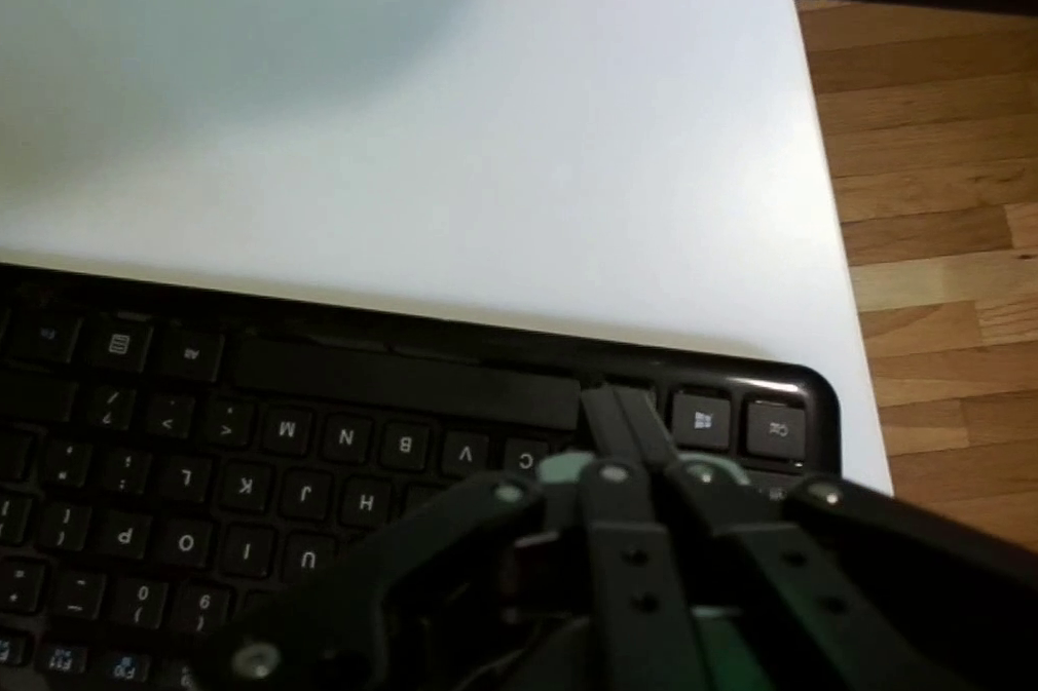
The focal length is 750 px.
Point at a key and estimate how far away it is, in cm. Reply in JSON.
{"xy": [15, 583], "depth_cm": 22.6}
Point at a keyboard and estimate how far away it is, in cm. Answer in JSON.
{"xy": [111, 450], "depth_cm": 23.5}
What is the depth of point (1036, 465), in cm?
96.2
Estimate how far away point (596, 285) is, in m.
0.262
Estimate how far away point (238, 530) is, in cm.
22.9
